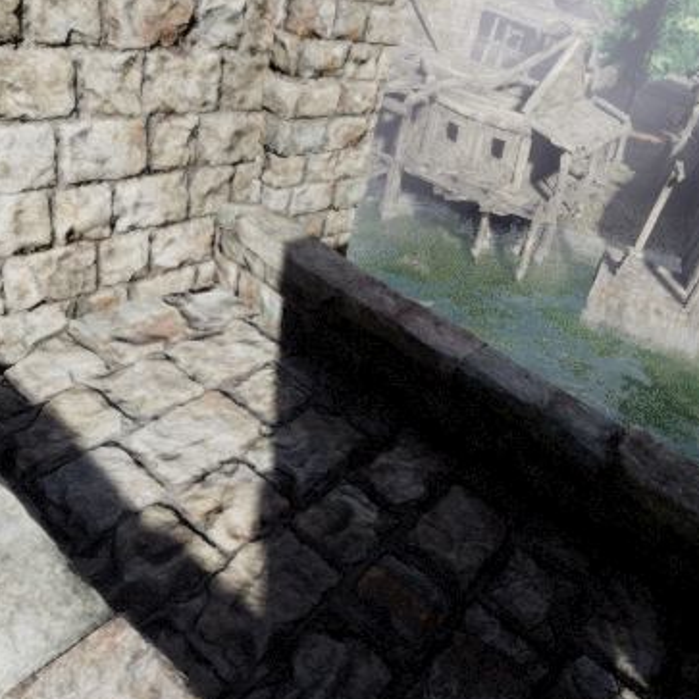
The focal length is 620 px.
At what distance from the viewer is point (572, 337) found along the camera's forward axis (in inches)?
865

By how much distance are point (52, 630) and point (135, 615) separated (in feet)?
2.87

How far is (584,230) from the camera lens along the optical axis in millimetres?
29361

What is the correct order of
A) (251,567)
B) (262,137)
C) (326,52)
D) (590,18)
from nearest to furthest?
1. (251,567)
2. (326,52)
3. (262,137)
4. (590,18)

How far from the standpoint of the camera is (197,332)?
5467mm

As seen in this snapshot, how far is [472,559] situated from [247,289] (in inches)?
125

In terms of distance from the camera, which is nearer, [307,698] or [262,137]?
[307,698]

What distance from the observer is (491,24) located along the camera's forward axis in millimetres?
51839

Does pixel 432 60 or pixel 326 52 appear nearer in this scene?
pixel 326 52

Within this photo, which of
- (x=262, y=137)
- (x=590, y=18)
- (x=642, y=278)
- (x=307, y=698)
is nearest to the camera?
(x=307, y=698)

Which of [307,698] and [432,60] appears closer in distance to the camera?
[307,698]

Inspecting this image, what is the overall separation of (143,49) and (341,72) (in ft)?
5.81

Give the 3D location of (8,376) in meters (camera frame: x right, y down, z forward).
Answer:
(-2.35, 0.18, 4.64)

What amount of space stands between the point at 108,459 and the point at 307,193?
3.10 m

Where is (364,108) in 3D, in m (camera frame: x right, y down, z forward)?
(0.17, -2.36, 5.96)

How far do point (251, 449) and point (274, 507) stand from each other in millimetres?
527

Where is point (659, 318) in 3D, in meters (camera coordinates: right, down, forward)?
(11.87, -1.19, 22.26)

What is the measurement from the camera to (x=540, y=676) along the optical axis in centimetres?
349

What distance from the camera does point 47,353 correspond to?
491 centimetres

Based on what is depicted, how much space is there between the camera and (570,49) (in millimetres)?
26247

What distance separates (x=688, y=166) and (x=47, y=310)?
42463 millimetres

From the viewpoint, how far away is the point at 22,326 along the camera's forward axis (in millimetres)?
4954

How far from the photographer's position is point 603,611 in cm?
390
